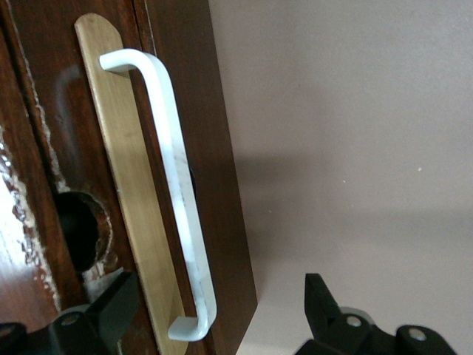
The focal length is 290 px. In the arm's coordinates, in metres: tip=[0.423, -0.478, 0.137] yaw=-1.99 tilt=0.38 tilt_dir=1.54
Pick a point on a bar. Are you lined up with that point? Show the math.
Bar: at (181, 197)
Spot straight below the gripper: (277, 209)
Gap right in the image: about -0.015 m
Gap up in the image: about 0.057 m
Image right, in the arm's axes = (cos(yaw), sin(yaw)) = (cos(-1.99), sin(-1.99)) = (-0.407, -0.913)
Image up, in the arm's axes = (-sin(yaw), cos(yaw)) = (0.913, -0.407)
Move = gap right * image right + gap up * image up = -0.015 * (-0.407, -0.913) + 0.057 * (0.913, -0.407) = (0.058, -0.010) m
Target = tip + move = (0.423, -0.478) + (0.058, -0.010) = (0.481, -0.488) m
Distance to move = sqrt(0.058^2 + (-0.010)^2) = 0.059 m
Lined up (within 0.02 m)? 0.059 >= 0.02, so no
